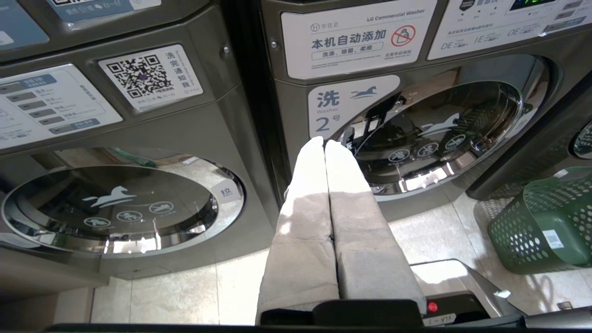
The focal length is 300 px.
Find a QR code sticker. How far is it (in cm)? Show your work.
Pixel: (138, 72)
Edge pixels: (118, 82), (165, 70)
Size in pixels = √((165 − 118)² + (82 − 70)²) = 49 px
Actual size ≈ 6.0 cm
Distance = focal length × actual size ÷ size in pixels = 300 × 6.0 ÷ 49 = 36.7 cm
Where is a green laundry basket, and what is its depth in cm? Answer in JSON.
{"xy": [539, 230], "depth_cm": 90.2}
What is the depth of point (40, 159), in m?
0.470
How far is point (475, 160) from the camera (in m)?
0.845
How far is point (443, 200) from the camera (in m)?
1.181
